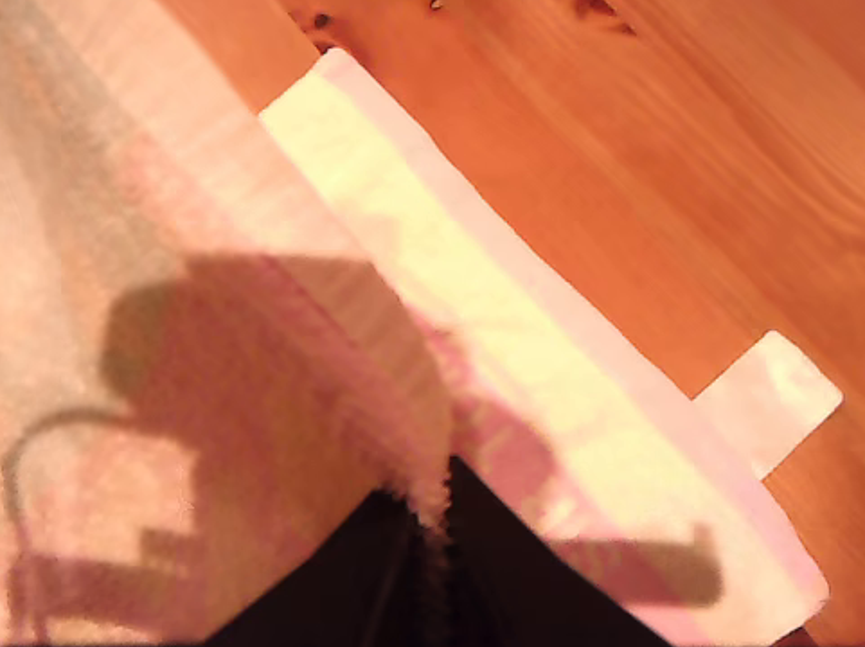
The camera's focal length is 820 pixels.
The breadth of the small white tag is about 3.5 centimeters.
The depth of the small white tag is 24.4 centimeters.
